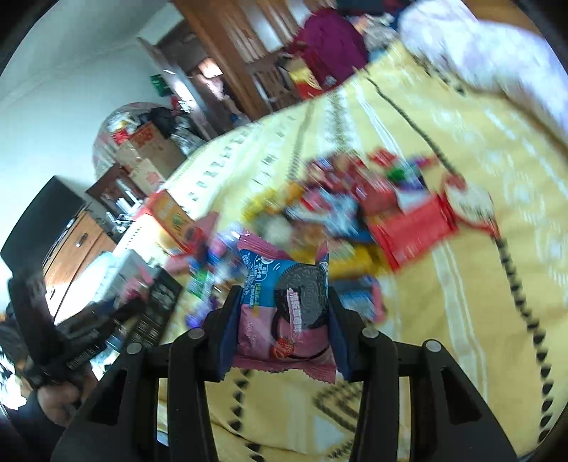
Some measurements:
closer: the surface at (105, 223) or the orange box located at (173, 216): orange box located at (173, 216)
the surface at (262, 231) depth value (centimeters): 36.4
the surface at (446, 254) z-depth (centimeters): 20.8
